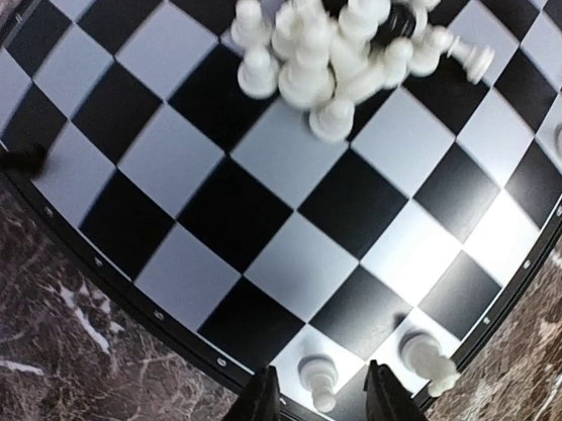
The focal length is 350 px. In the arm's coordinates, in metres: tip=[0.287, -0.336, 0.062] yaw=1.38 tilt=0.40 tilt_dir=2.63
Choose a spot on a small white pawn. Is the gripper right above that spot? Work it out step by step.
Small white pawn: at (317, 375)
Where the gripper would land: (309, 330)
Gap right in the picture ≈ 0.003 m
Gap up in the picture ≈ -0.021 m
Picture right, in the arm's axes = (cos(yaw), sin(yaw)) = (cos(1.38), sin(1.38)) = (0.190, 0.982)
Picture up, in the arm's axes = (-sin(yaw), cos(yaw)) = (-0.982, 0.190)
Move = gap right × picture right + gap up × picture up = 0.003 × (0.190, 0.982) + (-0.021) × (-0.982, 0.190) = (0.021, -0.001) m
New position = tip + move = (0.287, -0.336) + (0.021, -0.001) = (0.308, -0.337) m
Distance to move = √(0.021² + (-0.001)²) = 0.021 m
Lined up (within 0.02 m)? 0.021 ≥ 0.02, so no
